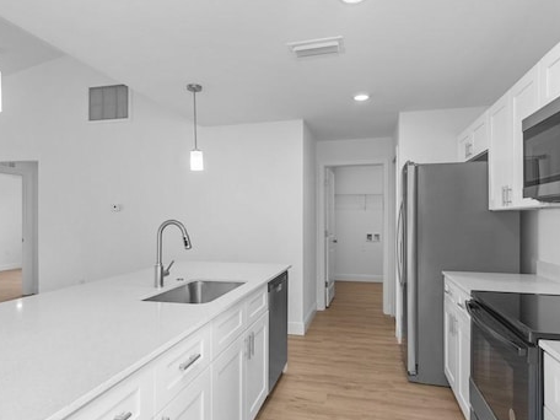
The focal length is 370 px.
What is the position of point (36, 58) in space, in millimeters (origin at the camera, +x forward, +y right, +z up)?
(5026, -3291, 2034)

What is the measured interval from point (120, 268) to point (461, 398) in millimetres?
4155

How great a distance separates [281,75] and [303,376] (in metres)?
2.51

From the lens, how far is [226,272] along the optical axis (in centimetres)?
278

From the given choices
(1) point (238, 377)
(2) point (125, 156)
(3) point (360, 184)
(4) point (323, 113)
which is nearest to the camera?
(1) point (238, 377)

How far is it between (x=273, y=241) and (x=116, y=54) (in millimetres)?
2516

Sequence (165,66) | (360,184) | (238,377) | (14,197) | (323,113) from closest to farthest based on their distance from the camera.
(238,377) < (165,66) < (323,113) < (360,184) < (14,197)

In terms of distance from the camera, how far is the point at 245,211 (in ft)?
14.7

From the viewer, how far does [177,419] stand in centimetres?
126

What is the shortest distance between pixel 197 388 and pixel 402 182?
2611 mm

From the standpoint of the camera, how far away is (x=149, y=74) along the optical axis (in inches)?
118

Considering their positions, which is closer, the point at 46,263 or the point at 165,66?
the point at 165,66

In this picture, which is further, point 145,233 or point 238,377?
point 145,233

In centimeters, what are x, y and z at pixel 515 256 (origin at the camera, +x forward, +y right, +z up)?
(272, 175, -35)

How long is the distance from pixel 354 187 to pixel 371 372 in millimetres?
5275

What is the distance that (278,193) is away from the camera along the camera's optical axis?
172 inches

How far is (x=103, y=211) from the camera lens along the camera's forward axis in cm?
490

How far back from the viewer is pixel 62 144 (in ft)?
16.7

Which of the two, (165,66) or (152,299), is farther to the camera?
(165,66)

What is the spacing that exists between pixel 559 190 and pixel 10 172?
7392mm

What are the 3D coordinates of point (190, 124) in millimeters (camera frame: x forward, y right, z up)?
(4654, -1123, 1064)

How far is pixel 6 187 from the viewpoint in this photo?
9207 mm

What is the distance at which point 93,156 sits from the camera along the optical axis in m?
4.98
